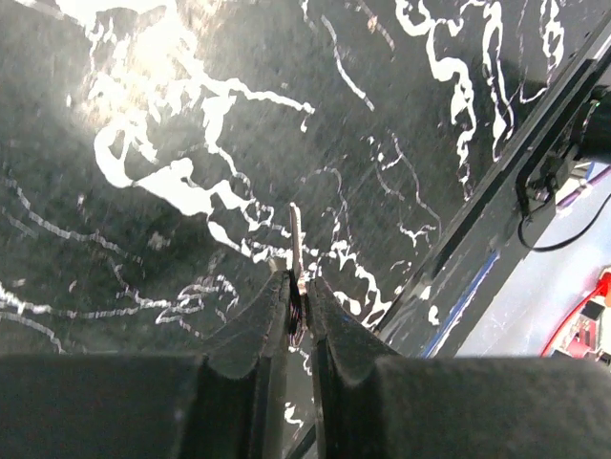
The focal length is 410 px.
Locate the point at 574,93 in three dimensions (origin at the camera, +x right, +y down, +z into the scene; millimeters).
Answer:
(232, -117, 353)

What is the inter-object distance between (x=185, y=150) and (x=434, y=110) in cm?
15.2

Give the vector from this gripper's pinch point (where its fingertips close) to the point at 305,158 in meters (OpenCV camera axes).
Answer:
(0.002, -0.052, 0.041)

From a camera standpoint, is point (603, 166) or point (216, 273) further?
point (603, 166)

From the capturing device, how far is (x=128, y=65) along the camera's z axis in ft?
0.426

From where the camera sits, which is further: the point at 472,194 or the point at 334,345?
the point at 472,194

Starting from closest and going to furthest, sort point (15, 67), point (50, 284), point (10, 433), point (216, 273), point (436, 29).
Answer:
point (10, 433), point (15, 67), point (50, 284), point (216, 273), point (436, 29)

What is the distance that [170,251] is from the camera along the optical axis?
164mm

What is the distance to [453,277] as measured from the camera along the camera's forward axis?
0.340 metres

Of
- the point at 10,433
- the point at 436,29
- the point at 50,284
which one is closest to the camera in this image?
the point at 10,433

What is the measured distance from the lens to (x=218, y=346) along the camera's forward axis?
0.269 feet

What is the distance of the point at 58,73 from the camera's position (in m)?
0.119

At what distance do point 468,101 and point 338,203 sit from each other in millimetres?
115

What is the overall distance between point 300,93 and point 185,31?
0.178ft

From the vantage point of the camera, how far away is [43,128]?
0.399 ft

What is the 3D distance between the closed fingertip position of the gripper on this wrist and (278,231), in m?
0.052

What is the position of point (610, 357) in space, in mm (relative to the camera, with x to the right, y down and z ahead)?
(659, 275, 879)

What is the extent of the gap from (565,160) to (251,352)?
0.390m

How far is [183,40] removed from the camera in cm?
13.8

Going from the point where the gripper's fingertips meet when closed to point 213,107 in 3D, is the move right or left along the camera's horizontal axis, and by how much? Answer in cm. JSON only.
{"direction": "left", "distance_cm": 3.1}

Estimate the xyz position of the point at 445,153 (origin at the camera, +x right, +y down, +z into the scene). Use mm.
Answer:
(89, -48, 262)

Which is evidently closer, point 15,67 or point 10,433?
point 10,433

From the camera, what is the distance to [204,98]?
0.150 meters

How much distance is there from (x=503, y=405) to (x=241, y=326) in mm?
70

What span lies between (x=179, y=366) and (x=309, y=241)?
180 millimetres

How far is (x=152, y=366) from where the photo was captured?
0.109 feet

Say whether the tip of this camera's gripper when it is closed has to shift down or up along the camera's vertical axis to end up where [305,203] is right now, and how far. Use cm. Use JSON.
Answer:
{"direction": "up", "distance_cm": 3.2}
